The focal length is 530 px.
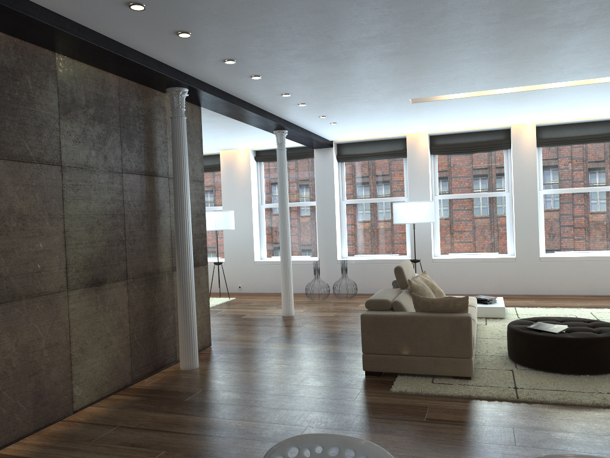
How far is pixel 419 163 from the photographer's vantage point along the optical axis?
988cm

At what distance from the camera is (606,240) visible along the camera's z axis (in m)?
9.22

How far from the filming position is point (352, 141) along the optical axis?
408 inches

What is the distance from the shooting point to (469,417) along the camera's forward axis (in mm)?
3878

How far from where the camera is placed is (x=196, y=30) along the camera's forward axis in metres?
4.11

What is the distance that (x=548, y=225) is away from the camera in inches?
374

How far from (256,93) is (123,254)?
8.18 ft

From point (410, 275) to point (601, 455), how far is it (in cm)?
309

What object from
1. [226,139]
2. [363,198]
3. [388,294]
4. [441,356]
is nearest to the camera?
[441,356]

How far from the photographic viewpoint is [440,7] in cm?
384

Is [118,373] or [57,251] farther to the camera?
[118,373]

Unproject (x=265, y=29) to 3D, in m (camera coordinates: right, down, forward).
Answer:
(-0.31, -1.56, 4.14)

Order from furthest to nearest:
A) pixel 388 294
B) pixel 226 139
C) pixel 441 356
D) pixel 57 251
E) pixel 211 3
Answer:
pixel 226 139 → pixel 388 294 → pixel 441 356 → pixel 57 251 → pixel 211 3

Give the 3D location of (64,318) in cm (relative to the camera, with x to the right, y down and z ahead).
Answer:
(-192, 71, 421)

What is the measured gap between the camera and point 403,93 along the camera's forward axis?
652 cm

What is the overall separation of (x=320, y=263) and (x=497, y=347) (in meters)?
5.14

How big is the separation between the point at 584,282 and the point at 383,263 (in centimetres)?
347

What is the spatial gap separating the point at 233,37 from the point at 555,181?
287 inches

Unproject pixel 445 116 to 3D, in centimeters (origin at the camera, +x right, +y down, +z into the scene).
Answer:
(218, -173, 816)

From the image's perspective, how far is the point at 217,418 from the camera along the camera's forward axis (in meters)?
4.05

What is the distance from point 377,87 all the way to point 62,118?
11.4ft

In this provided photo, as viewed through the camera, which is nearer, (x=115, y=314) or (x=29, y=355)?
(x=29, y=355)

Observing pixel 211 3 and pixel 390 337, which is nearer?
pixel 211 3
